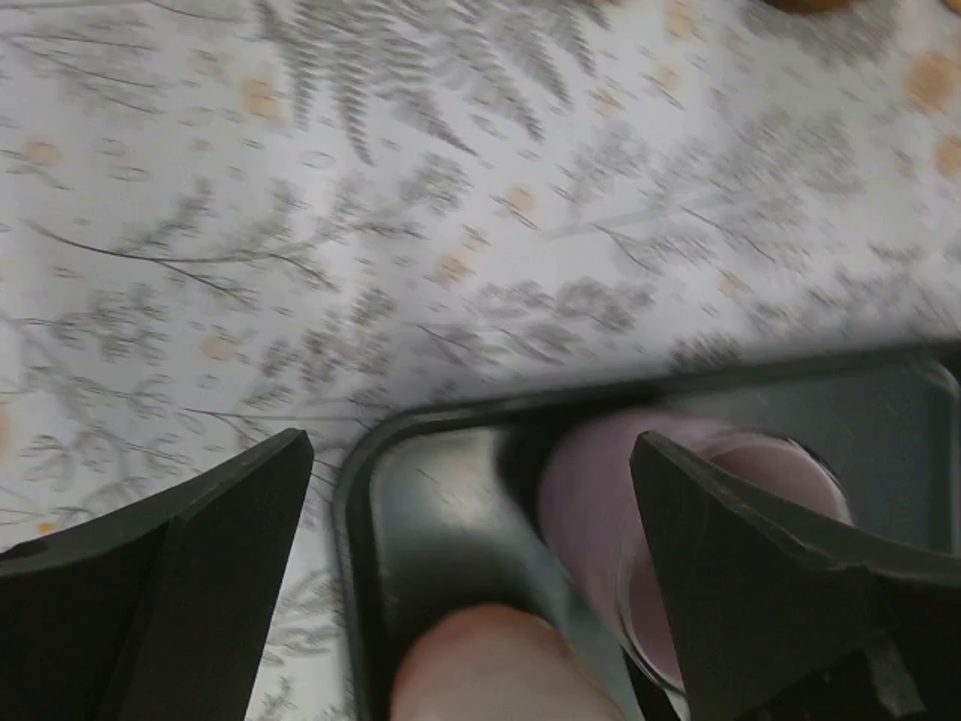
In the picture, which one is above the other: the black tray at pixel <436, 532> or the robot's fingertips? the robot's fingertips
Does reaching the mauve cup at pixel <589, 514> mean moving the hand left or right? right
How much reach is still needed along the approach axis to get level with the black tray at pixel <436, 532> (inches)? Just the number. 1
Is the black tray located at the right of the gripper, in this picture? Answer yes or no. no
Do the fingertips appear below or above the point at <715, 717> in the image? above
